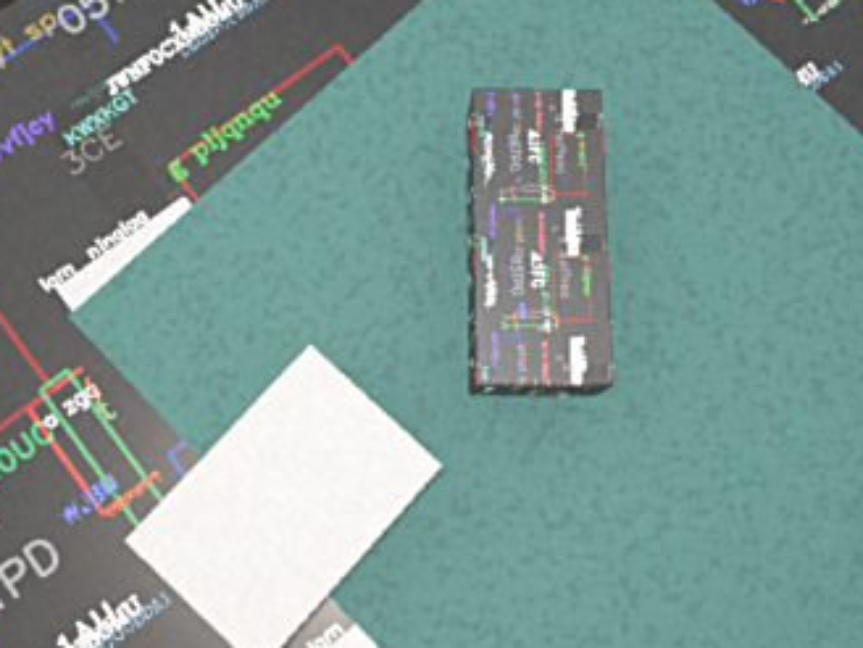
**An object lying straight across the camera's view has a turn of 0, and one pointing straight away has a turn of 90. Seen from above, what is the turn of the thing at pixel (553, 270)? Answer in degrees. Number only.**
90

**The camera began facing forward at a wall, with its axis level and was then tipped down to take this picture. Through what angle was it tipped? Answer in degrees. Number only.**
79

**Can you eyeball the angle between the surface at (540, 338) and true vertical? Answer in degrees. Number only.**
90

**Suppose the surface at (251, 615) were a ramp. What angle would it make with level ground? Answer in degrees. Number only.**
0

